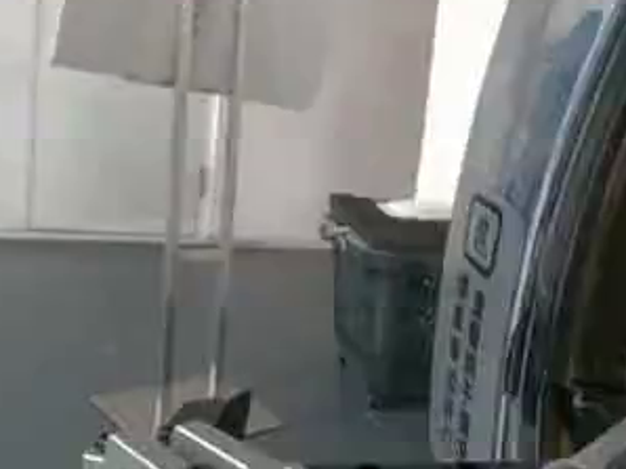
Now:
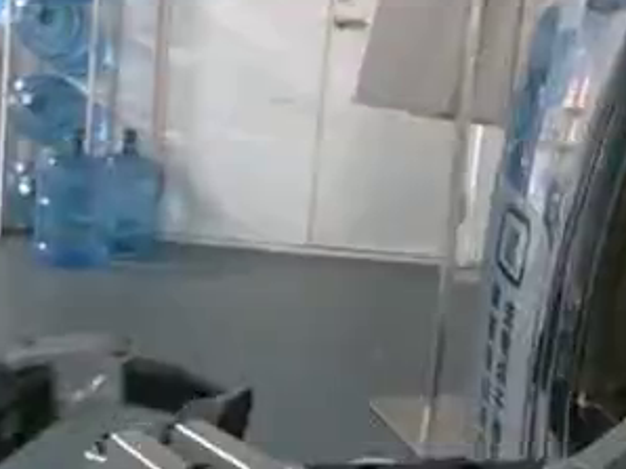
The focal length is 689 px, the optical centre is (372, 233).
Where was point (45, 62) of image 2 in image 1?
out of view
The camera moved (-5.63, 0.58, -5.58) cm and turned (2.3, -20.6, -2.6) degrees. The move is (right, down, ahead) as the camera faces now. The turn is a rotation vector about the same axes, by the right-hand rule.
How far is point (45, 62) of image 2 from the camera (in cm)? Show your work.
Match in image 1: out of view, so can't triangulate
Depth ~ 308.5 cm
